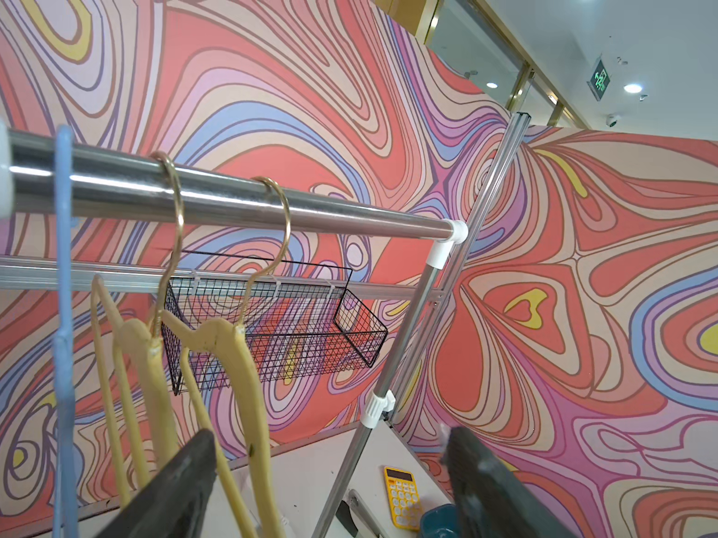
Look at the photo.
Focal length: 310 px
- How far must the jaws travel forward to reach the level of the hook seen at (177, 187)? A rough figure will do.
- roughly 51 millimetres
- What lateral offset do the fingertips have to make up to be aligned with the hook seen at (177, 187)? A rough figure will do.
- 56 millimetres to the left
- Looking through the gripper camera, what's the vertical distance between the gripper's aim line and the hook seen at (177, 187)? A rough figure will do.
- 63 millimetres up
